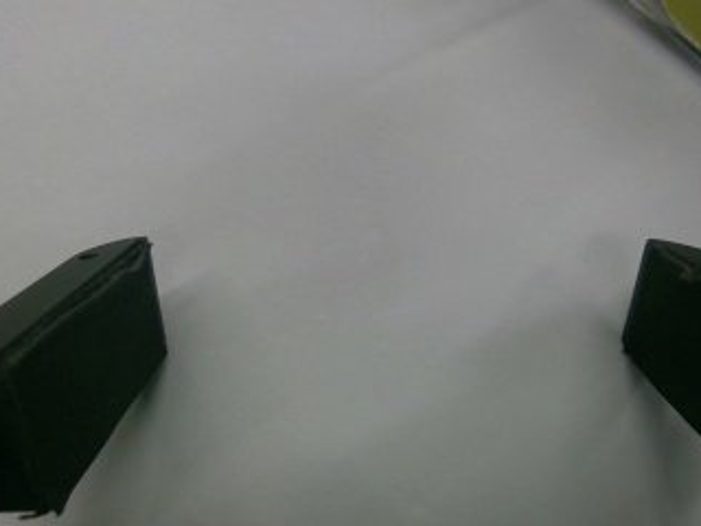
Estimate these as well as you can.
> What is the depth value of the spot at pixel (47,64)? Reply in plain English.
I'd estimate 0.130 m.
> Between the spot at pixel (47,64) and the spot at pixel (176,301), what's the distance? Reply in plain English.
About 0.081 m.
> Tell me how far into the scene the spot at pixel (125,384) sits, measured from the camera. Reply in plain English.
0.076 m.
> How far does the spot at pixel (539,161) sit from the spot at pixel (125,384)? Reply in plain English.
roughly 0.100 m
> Give me the range from the camera to the spot at pixel (452,358). Reply in plain English.
That's 0.096 m.
> If you stretched a string from the spot at pixel (318,301) straight to the spot at pixel (204,255), how long would it be? Reply in plain English.
Close to 0.028 m.
> For this image, determine the depth of the spot at pixel (539,161). Reply in plain English.
Close to 0.114 m.
> Does the gap between the lens and the spot at pixel (176,301) exceed 0.05 m? True or false?
True
